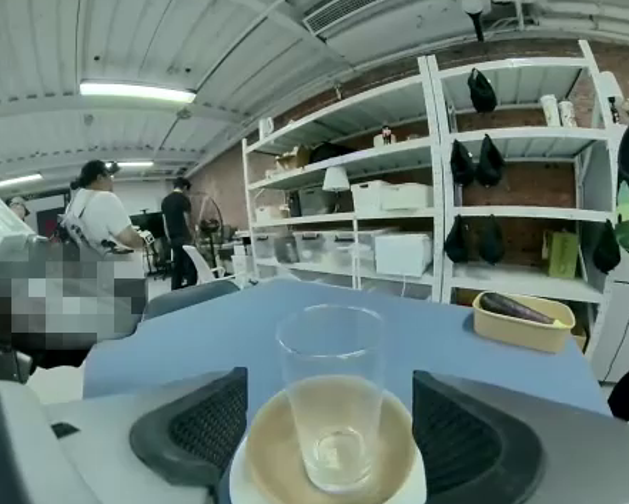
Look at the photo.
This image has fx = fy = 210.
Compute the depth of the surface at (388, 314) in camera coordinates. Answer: 0.41 m
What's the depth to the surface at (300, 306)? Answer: 0.51 m
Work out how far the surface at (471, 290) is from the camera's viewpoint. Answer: 1.49 m
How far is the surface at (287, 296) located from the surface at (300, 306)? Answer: 0.09 m
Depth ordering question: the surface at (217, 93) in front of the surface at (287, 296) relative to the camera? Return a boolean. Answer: False
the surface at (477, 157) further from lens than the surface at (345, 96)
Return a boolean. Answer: False
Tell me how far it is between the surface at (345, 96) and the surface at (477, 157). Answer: 1.60 m
